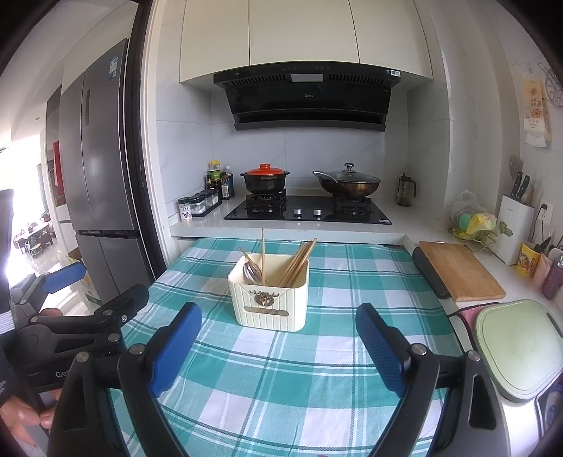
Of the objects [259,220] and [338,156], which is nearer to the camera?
[259,220]

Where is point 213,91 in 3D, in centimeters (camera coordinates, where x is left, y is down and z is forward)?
(41.2, -96.7, 109.2)

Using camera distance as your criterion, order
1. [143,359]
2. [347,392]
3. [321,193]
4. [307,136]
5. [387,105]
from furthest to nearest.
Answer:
[321,193], [307,136], [387,105], [347,392], [143,359]

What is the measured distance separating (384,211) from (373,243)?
31.7 centimetres

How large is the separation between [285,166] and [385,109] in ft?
2.318

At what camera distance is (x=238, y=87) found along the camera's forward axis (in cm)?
91.8

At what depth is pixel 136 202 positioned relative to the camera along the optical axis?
82.0 centimetres

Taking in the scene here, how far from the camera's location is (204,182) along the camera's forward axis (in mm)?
1240

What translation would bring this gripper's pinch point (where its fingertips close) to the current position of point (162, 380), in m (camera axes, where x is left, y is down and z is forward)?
(0.050, 0.022, -0.061)

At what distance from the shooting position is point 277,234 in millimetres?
852

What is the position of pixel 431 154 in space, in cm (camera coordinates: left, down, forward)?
(-76.7, -44.0, 81.1)

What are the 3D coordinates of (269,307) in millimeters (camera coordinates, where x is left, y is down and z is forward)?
(17, 132, 429)

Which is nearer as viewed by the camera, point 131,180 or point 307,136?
point 131,180

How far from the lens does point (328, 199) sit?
1.222 m

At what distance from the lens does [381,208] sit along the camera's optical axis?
104.8 cm

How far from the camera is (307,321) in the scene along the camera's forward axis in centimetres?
48.1

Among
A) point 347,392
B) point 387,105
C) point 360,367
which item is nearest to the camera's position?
point 347,392

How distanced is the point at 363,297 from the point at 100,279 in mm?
1689

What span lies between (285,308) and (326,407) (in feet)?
0.701

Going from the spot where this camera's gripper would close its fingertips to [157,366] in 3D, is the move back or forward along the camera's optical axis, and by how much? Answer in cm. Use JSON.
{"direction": "back", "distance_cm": 6.1}

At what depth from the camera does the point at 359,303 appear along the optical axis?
518mm

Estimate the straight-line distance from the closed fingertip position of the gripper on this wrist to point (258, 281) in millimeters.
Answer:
382

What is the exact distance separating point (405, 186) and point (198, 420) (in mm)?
1360

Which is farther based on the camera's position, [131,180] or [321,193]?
[321,193]

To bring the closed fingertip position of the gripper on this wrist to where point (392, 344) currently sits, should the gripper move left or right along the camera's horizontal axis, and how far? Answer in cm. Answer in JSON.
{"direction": "right", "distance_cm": 5.2}

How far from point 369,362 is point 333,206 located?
0.818 meters

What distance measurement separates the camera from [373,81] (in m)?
0.753
